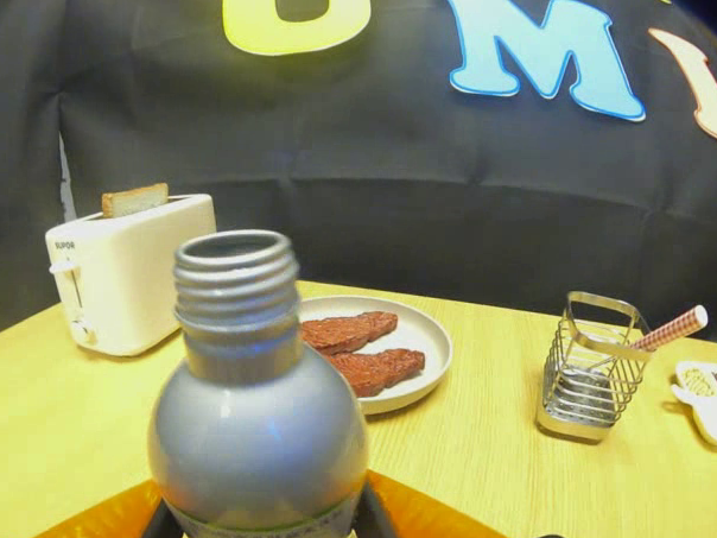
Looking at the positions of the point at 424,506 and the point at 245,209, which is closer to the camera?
the point at 424,506

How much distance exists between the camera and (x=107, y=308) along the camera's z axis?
1.135 feet

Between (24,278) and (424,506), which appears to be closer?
(424,506)

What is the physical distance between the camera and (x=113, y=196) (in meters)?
0.40

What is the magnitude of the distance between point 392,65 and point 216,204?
16.70 inches

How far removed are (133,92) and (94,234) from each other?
0.56 metres

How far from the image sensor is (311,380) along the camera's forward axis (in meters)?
0.09

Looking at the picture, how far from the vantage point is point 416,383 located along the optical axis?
309mm

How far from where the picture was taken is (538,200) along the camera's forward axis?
0.52 metres

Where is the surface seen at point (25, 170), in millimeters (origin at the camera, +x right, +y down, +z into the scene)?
(-773, -327, 666)

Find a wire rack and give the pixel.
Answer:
(589, 372)

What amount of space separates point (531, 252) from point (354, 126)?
334mm

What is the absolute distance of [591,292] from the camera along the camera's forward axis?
1.704 feet

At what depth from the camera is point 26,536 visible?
4.53 inches

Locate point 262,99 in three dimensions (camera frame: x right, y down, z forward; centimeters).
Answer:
(-14.1, -33.8, 59.4)

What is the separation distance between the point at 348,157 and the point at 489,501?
540 mm

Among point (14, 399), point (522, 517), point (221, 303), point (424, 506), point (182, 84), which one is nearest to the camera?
point (221, 303)

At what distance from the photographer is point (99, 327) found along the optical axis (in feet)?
1.15
